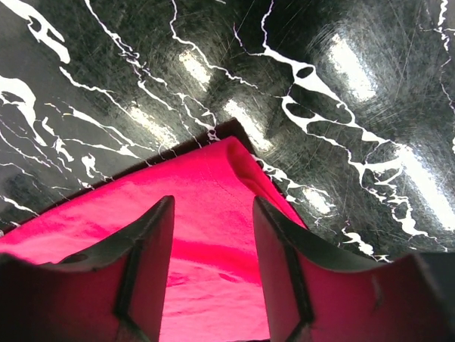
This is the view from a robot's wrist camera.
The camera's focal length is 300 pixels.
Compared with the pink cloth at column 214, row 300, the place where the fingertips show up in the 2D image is higher.
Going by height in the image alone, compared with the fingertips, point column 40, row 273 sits lower.
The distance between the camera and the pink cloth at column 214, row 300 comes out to 30 cm.
